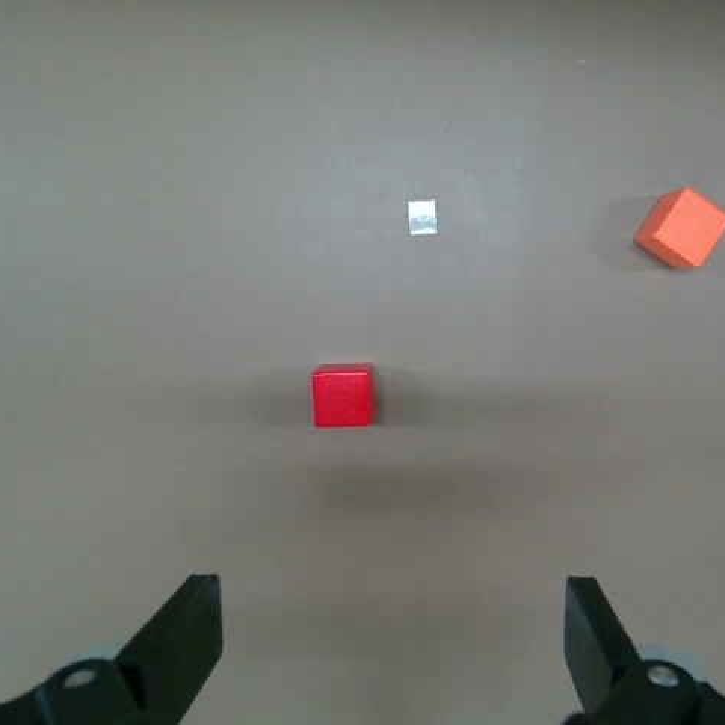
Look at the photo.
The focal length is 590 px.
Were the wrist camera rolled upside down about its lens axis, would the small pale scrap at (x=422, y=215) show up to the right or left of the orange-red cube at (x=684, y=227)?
right
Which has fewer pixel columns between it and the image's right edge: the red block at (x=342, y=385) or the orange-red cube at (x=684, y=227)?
the orange-red cube
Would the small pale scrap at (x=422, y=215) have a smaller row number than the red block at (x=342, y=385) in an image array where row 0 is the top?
yes
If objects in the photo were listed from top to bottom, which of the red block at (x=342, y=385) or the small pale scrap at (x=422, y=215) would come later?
the red block
